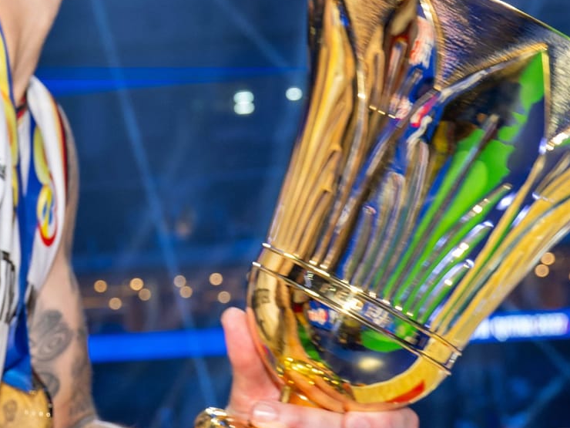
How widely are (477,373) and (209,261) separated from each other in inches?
206

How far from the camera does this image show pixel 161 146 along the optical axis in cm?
1993

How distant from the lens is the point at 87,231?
20.1m

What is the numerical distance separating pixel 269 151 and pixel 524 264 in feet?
60.6

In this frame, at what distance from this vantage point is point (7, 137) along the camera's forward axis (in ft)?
4.00

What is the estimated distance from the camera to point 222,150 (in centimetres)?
2001

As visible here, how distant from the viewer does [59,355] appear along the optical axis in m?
1.61

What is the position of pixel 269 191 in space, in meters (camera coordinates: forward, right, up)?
(19.14, -0.31, 0.42)

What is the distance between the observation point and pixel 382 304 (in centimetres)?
95

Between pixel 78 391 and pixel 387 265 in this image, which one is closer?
pixel 387 265

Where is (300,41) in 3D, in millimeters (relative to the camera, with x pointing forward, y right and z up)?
(17853, 244, 3001)

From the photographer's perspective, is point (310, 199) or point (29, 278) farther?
point (29, 278)

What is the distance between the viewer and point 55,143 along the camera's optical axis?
5.24ft

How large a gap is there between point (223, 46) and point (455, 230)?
17426 mm

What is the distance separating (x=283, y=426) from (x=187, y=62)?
58.4ft

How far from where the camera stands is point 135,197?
20098 millimetres

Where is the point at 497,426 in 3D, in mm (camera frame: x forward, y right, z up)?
(18623, 3632, -3674)

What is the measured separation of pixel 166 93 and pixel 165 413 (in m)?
6.03

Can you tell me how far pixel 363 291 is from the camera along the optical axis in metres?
0.95

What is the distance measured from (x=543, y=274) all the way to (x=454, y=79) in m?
17.7
